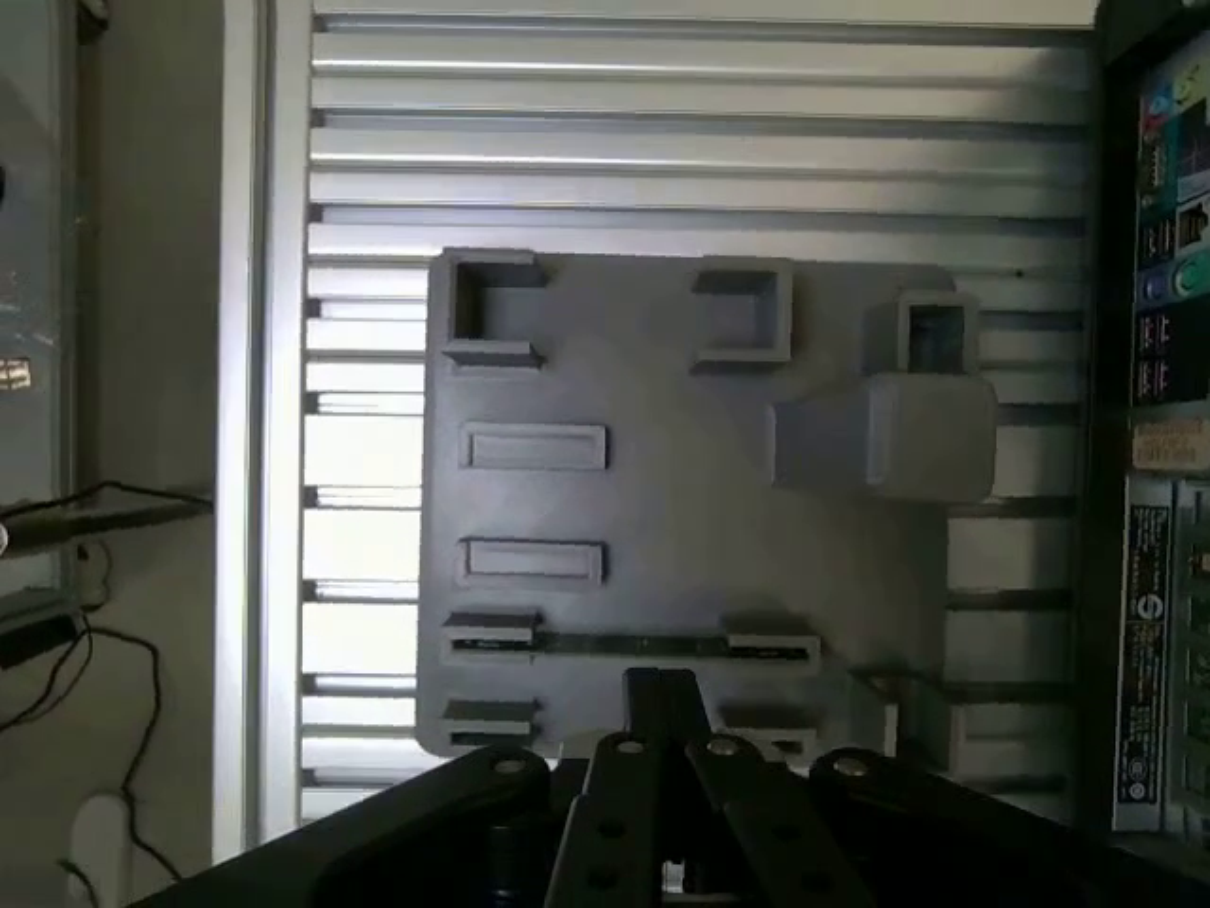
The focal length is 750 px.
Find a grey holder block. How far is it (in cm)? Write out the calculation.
Location: (921, 331)
Opposite edges: (864, 331), (978, 331)
Apparent size = 978 - 864 = 114 px
Actual size ≈ 4.1 cm
Depth = focal length × actual size / apparent size = 750 × 4.1 / 114 = 27.0 cm
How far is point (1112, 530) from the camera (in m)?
0.296
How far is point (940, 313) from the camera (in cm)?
28.0
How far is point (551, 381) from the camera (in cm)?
30.5
